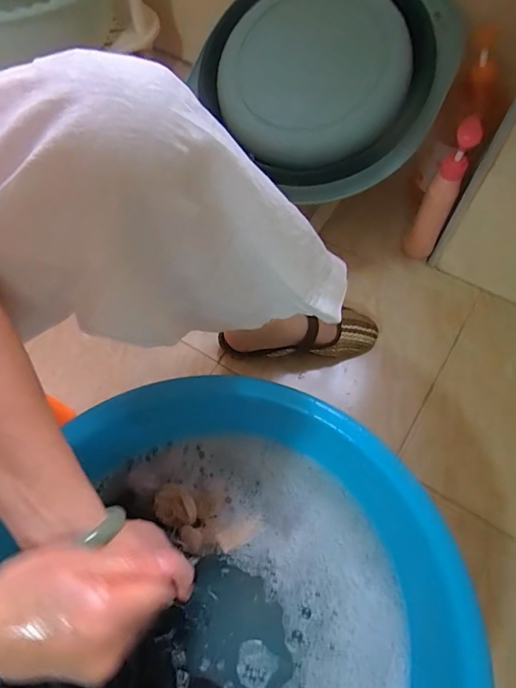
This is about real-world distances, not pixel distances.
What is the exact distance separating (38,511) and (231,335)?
39.4 centimetres

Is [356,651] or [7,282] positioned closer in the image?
[7,282]

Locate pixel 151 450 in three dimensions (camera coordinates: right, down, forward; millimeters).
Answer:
(-135, 135, 558)

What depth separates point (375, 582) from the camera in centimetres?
48.9

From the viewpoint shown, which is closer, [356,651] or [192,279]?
[192,279]

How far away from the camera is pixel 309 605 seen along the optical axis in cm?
48.6

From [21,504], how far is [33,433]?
0.047 meters

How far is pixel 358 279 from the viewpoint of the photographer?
2.588 ft

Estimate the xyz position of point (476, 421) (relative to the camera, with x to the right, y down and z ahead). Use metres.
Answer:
(0.323, 0.114, 0.653)

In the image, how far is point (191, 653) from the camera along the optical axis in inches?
18.54

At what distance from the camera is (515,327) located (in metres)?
0.697

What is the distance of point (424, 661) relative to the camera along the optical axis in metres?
0.440

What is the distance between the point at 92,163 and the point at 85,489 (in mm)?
214

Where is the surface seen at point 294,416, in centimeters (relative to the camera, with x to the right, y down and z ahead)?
(4.0, 8.0, 49.2)

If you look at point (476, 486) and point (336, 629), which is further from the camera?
point (476, 486)

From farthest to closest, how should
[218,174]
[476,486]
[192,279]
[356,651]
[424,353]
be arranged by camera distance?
1. [424,353]
2. [476,486]
3. [356,651]
4. [192,279]
5. [218,174]

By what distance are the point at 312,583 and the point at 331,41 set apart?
711mm

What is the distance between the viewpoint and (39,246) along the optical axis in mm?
280

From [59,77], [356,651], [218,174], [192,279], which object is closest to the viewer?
[59,77]

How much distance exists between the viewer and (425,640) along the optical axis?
44.3 cm

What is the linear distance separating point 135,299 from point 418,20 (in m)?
0.622

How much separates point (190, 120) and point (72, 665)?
31.5cm

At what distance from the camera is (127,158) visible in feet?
0.816
